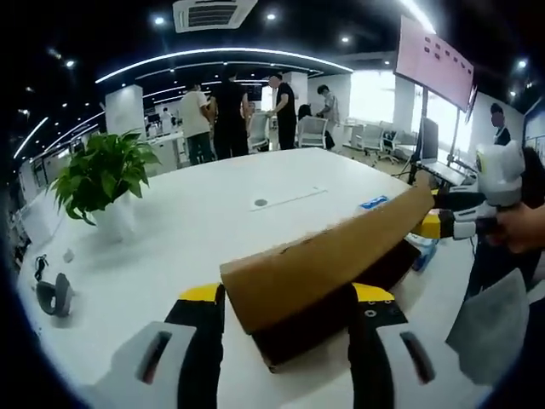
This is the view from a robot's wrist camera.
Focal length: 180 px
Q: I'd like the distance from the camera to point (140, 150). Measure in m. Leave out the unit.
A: 0.38
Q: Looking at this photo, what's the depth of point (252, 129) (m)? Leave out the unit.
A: 2.36
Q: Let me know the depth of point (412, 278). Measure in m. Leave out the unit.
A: 0.29
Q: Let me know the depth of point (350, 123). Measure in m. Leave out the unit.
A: 4.07
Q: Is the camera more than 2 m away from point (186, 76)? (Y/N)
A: Y
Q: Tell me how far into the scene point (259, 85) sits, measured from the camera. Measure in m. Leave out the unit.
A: 2.88
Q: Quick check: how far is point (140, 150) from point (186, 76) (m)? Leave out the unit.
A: 6.02
